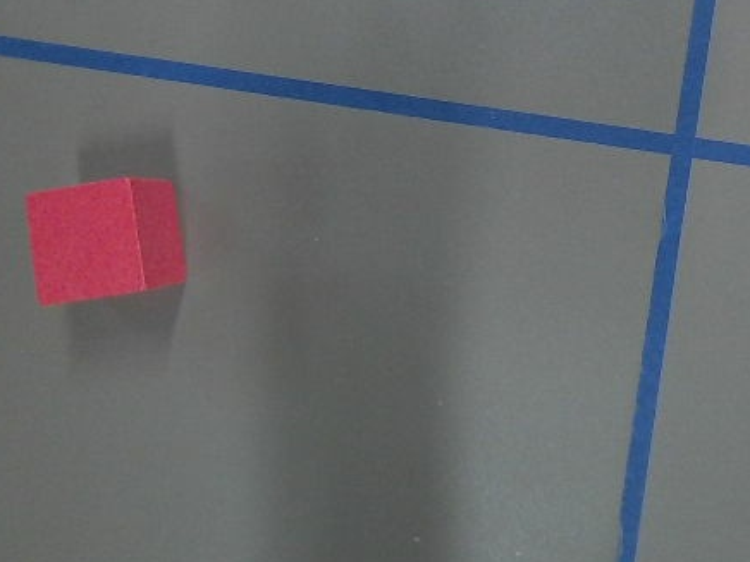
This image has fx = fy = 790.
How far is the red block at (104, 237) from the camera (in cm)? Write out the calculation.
True size ≈ 5.0 cm
Endpoints: (97, 183), (113, 295)
Size in the image = sqrt((113 - 97)^2 + (295 - 183)^2) = 113 px
Depth = focal length * true size / size in the image = 790 * 5.0 / 113 = 35.0 cm
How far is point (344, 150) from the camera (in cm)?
39.4
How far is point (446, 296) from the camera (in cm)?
38.8
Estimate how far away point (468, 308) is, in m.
0.388
